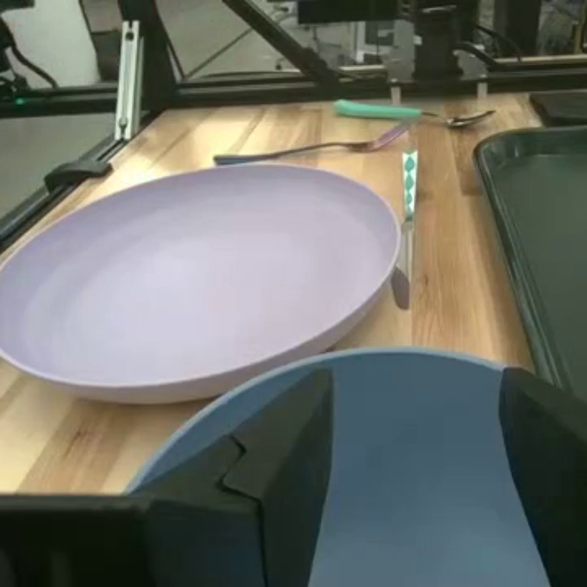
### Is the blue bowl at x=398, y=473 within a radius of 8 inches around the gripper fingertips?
yes

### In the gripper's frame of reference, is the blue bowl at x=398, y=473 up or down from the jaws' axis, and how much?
down by 2.8 inches

